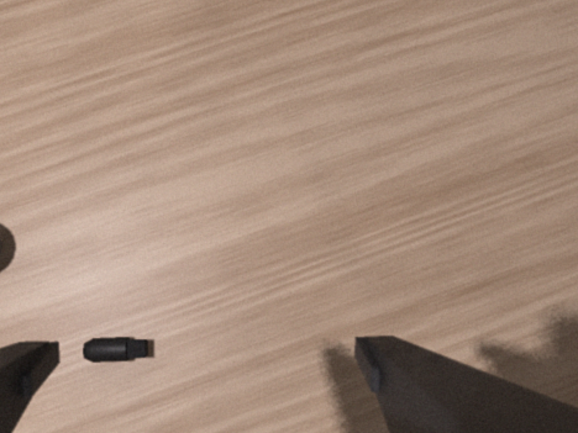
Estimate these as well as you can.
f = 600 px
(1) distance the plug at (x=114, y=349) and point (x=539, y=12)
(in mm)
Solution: approximately 418 mm
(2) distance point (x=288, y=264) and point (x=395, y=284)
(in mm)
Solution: approximately 80 mm
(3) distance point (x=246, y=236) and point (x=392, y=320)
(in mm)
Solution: approximately 123 mm
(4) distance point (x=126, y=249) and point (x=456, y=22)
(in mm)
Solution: approximately 313 mm
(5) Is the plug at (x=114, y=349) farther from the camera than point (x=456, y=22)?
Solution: no
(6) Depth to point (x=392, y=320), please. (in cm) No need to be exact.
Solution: approximately 44 cm
